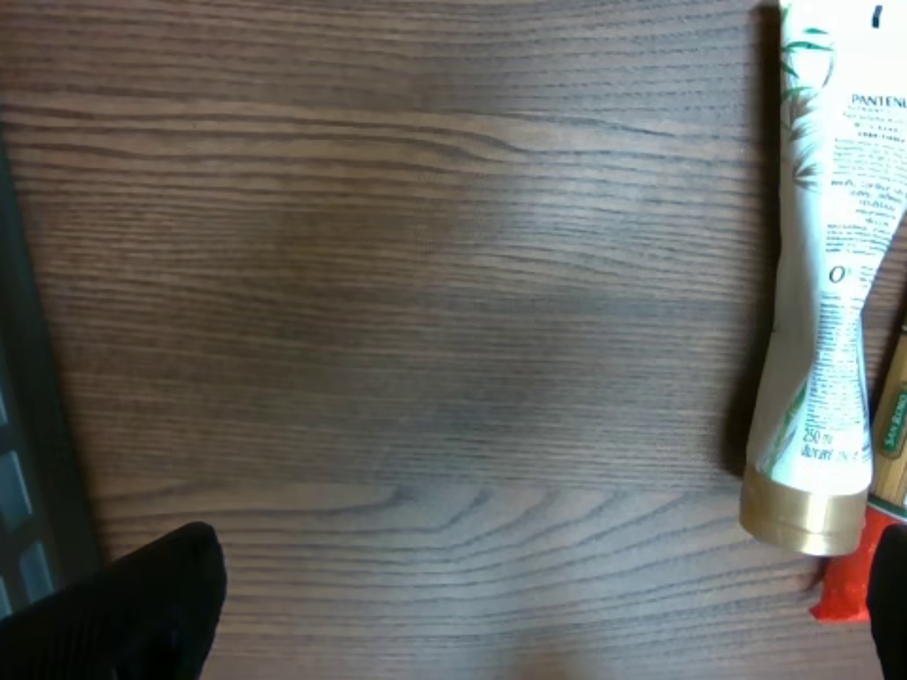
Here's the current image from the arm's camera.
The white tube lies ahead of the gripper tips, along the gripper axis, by 177 mm.
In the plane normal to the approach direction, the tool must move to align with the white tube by 123 mm right and 69 mm up.
